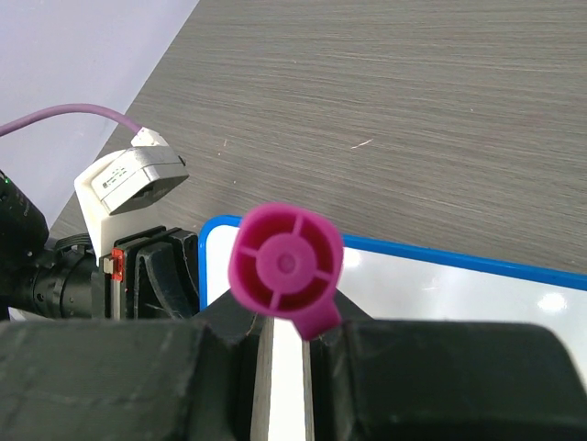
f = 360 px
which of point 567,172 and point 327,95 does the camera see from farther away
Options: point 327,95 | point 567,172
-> point 327,95
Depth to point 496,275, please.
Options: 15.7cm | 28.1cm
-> 15.7cm
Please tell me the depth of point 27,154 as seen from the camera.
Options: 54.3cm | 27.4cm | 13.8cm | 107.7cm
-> 54.3cm
